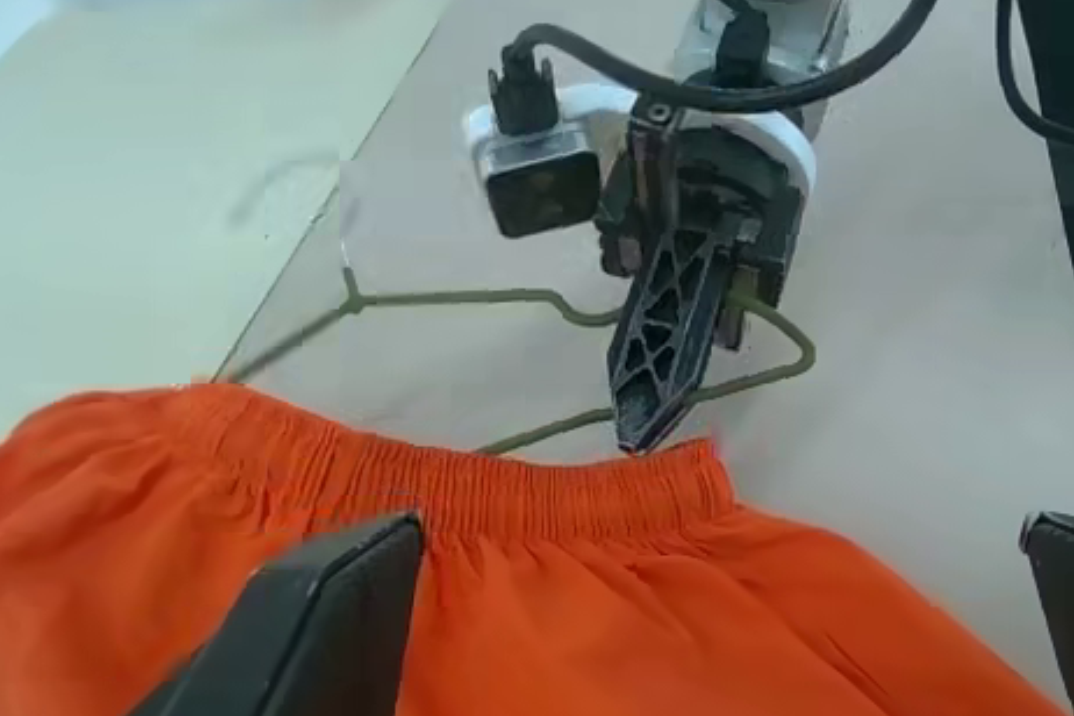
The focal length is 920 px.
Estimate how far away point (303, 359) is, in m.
0.448
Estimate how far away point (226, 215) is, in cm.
55.3
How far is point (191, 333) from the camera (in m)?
0.481
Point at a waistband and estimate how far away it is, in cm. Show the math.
Pixel: (340, 473)
Endpoints: (188, 446), (731, 510)
Size in pixels = √((731 - 188)² + (510 - 446)²) = 547 px
Actual size ≈ 21.3 cm
Distance from the camera = focal length × actual size / size in pixels = 920 × 21.3 / 547 = 35.8 cm
